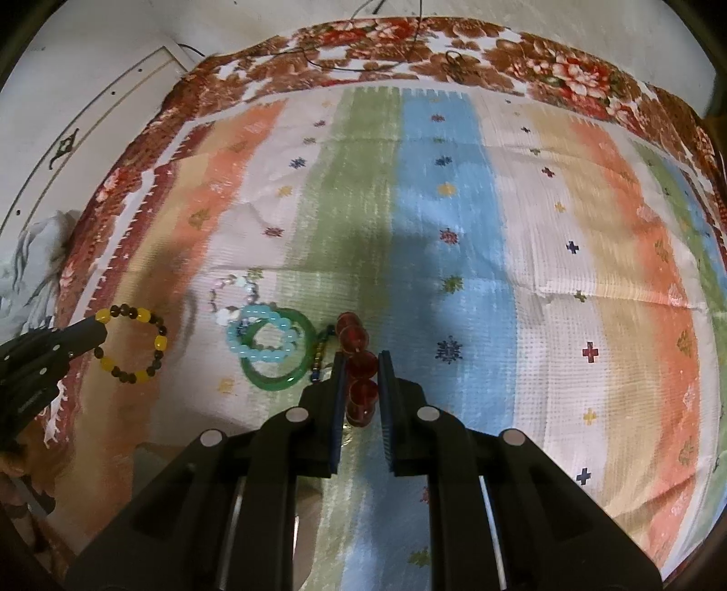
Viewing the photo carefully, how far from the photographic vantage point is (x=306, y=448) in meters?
0.065

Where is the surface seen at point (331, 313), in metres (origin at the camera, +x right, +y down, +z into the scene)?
(-0.028, 0.016, 0.246)

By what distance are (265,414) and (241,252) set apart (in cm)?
17.8

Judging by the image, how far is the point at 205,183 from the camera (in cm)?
36.3

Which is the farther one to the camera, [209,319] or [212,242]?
[212,242]

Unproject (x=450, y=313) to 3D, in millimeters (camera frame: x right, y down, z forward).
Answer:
(75, 17, 230)

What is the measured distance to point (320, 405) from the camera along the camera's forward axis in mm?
82

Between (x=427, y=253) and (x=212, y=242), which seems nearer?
(x=427, y=253)

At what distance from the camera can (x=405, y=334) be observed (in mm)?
229

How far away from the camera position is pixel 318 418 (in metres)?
0.076

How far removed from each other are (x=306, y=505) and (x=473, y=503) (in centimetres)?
19.7

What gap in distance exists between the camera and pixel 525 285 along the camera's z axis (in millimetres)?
231

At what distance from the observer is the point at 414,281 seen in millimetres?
247

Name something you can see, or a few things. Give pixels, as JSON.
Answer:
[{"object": "multicoloured small-bead bracelet", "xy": [319, 353]}, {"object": "pale pink beaded bracelet", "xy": [232, 296]}]

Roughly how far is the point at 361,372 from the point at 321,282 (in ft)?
0.501

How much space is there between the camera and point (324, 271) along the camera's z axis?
26.5 centimetres

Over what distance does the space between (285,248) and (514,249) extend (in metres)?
0.236

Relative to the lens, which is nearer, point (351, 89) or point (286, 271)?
point (286, 271)
